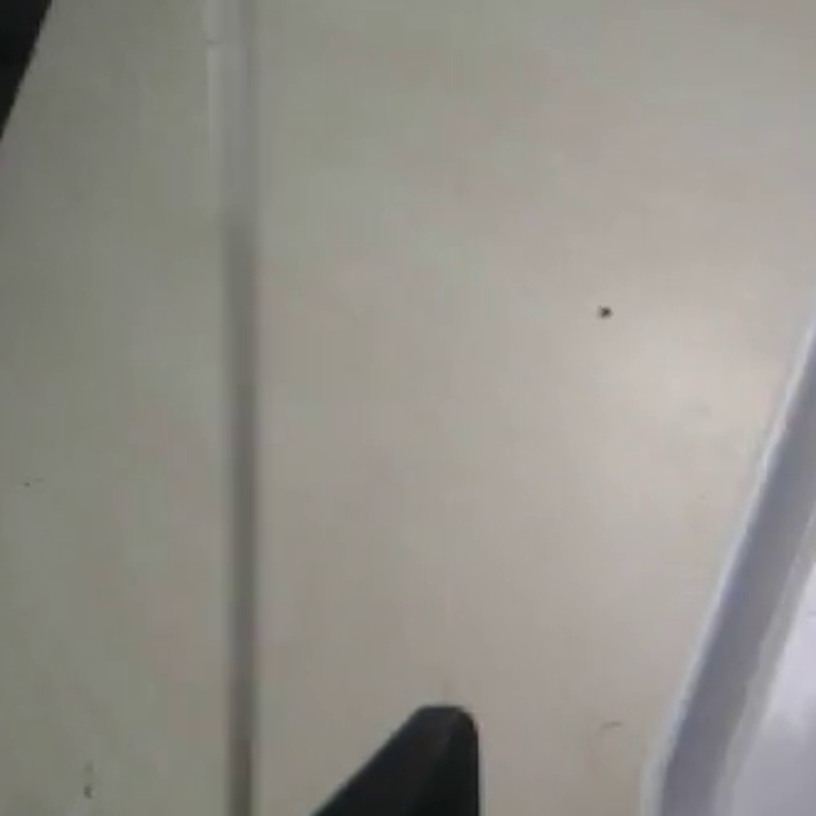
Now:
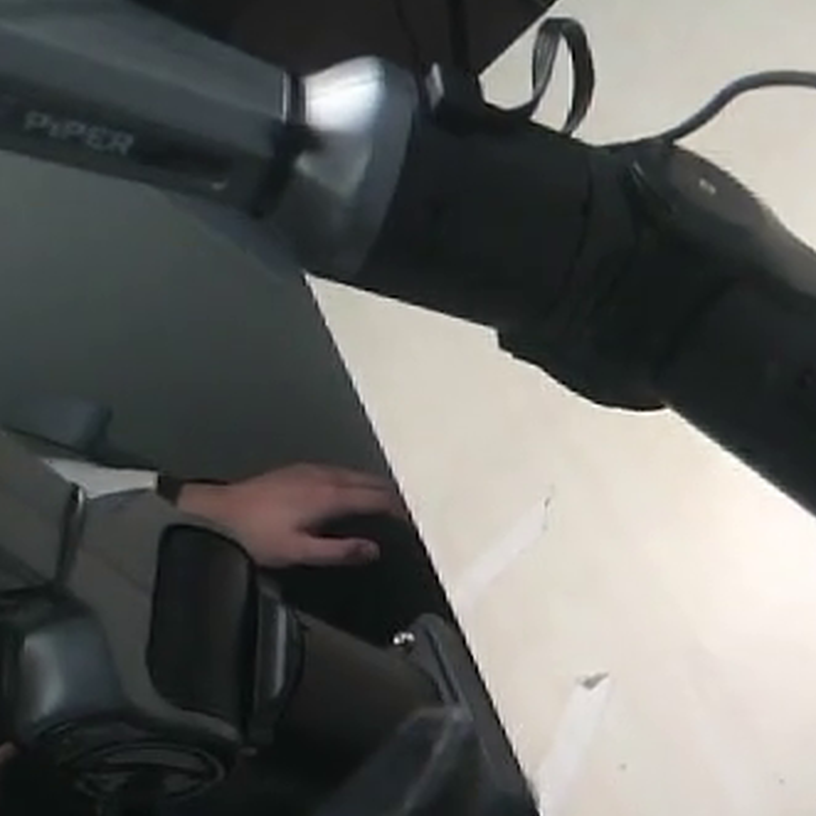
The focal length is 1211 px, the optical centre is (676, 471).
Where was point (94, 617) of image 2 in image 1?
out of view
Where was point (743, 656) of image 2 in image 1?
out of view
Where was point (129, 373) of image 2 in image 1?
out of view
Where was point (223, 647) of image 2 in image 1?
out of view
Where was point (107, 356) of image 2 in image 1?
out of view
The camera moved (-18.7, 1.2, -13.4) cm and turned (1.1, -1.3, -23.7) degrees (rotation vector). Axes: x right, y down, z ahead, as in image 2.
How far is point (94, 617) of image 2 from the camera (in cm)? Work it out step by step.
Match in image 1: out of view, so can't triangulate
Depth ≈ 41.8 cm
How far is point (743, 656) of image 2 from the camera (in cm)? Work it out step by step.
Match in image 1: out of view, so can't triangulate
Depth ≈ 50.4 cm
